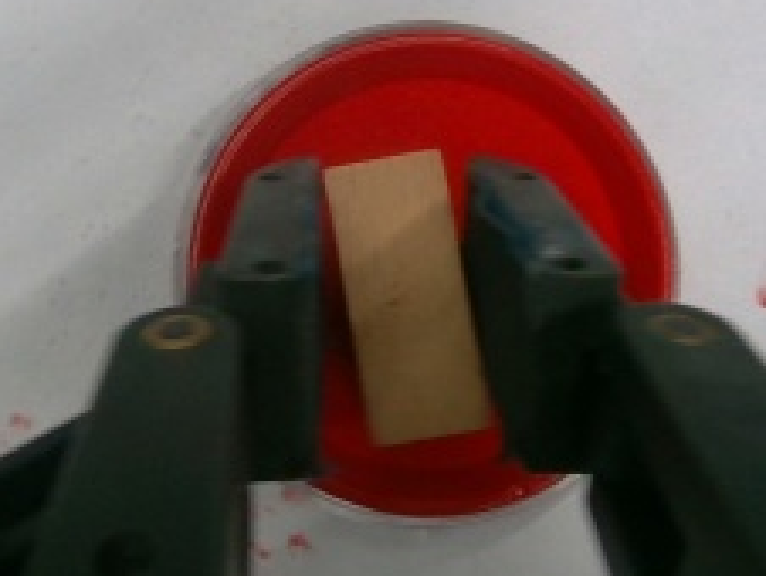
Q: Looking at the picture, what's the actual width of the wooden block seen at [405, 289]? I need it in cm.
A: 1.6 cm
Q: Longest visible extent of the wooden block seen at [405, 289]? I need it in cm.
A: 3.9 cm
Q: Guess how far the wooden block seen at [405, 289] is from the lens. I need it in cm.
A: 10.2 cm
